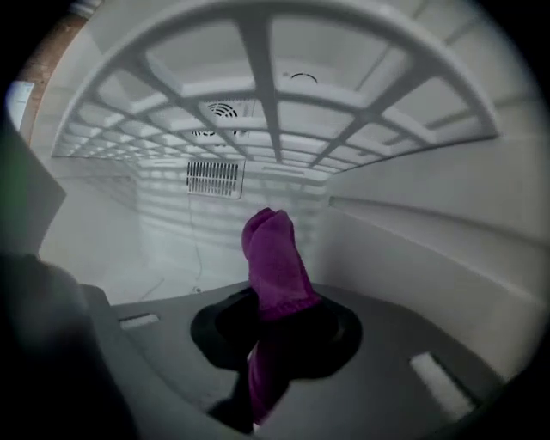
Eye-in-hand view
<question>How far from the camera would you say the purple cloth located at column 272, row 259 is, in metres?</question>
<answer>around 0.086 meters</answer>
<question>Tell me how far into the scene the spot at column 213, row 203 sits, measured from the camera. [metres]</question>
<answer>around 0.180 meters</answer>
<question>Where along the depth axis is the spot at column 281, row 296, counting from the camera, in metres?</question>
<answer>around 0.076 meters</answer>
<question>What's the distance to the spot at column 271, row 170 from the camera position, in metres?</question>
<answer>around 0.166 meters</answer>
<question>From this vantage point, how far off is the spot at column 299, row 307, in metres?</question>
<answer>around 0.072 meters</answer>
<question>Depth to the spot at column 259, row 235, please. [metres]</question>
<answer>around 0.095 meters</answer>
